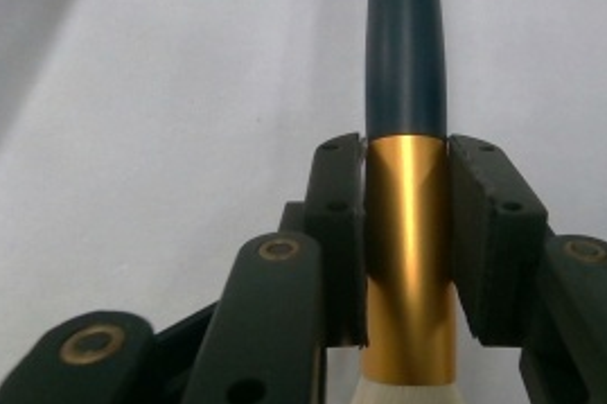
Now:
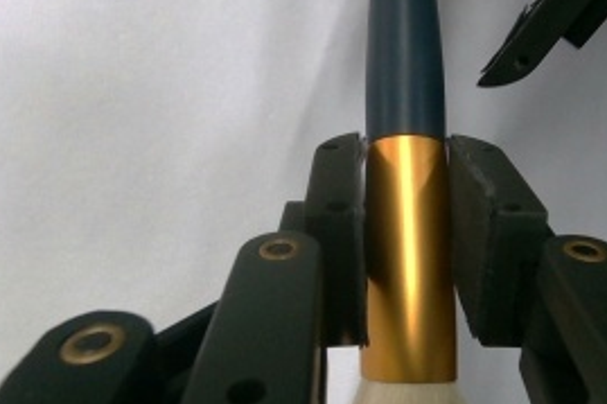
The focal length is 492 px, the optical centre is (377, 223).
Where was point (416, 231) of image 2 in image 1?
moved
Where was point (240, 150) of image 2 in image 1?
[585, 97]
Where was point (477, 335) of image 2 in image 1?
on the gripper
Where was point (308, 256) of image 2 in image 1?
on the gripper
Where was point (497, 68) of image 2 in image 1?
moved
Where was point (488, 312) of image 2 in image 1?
on the gripper
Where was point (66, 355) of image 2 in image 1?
on the gripper
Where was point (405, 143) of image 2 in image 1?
moved
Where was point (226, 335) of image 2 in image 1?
on the gripper
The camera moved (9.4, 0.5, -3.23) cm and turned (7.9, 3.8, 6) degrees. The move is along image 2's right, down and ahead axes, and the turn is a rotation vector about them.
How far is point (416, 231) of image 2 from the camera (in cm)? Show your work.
In image 1: it moved, so can't triangulate
Estimated depth ≈ 9.7 cm
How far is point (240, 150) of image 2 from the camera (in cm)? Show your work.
In image 1: (585, 97)
Lens distortion: small
Without the rotation = (585, 97) rotated by (-7.9, -3.8, -6) degrees = (532, 151)
Disparity in x = 532 − 240 = 292 px
Pixels from centre = 532 − 377 = 155 px
Depth = (focal length × move right − pixels from centre × move ahead) / disparity = (492 × 9.4 − 155 × (-3.23)) / 292 = (4624.8 − (-500.65)) / 292 = 5125.45 / 292 = 17.6 cm
